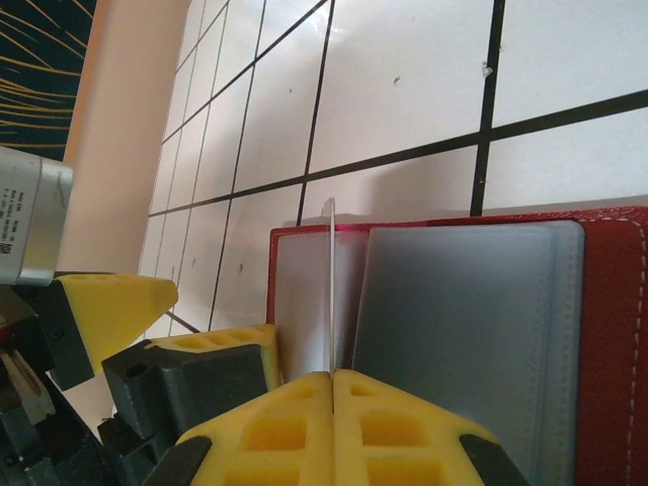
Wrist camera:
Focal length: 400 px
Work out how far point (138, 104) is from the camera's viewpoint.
Approx. 58.3cm.

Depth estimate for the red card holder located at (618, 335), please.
Approx. 7.6cm.

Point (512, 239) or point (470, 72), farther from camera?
Point (470, 72).

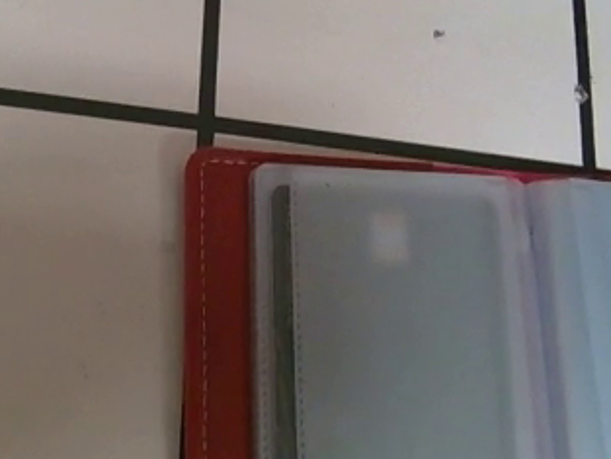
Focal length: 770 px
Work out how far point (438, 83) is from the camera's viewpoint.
Approx. 19.6cm.

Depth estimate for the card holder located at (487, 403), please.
Approx. 17.7cm.

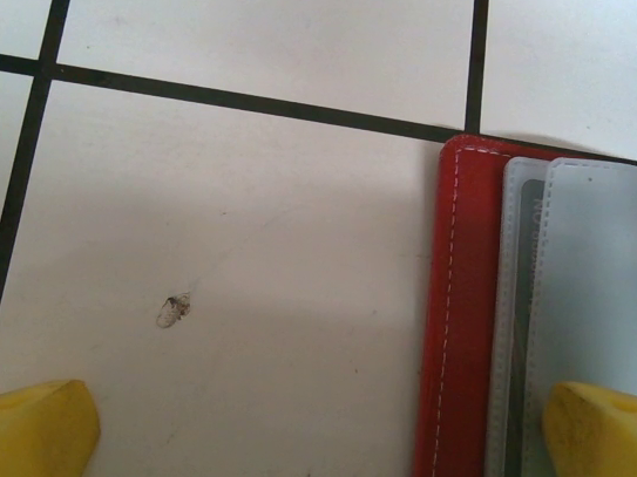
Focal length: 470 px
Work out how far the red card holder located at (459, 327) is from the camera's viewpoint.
Approx. 10.1cm.

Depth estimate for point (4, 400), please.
Approx. 8.0cm.

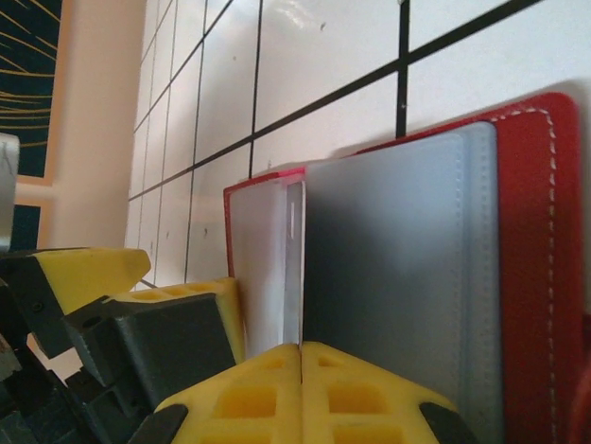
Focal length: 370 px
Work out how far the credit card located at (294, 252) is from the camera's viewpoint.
Approx. 13.2cm.

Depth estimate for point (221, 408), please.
Approx. 6.7cm.

